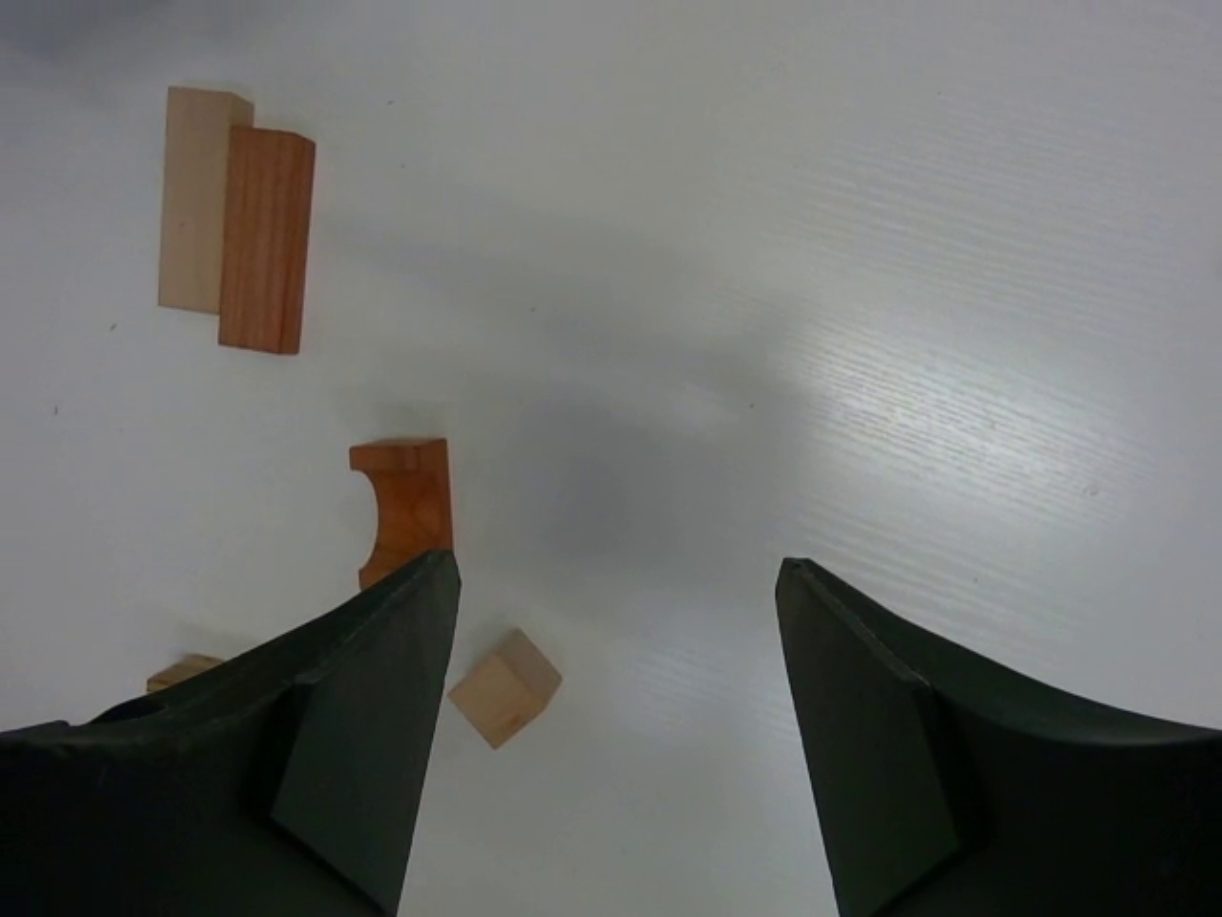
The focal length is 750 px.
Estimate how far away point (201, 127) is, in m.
0.303
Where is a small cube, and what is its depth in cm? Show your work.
Location: (510, 686)
Edges: (472, 723), (542, 656)
Span in the image = √((542 − 472)² + (723 − 656)²) = 97 px
Actual span ≈ 3.9 cm
Distance from the camera = focal length × actual span / span in the image = 750 × 3.9 / 97 = 30.2 cm
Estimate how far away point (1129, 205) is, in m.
0.263
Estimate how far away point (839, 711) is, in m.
0.106
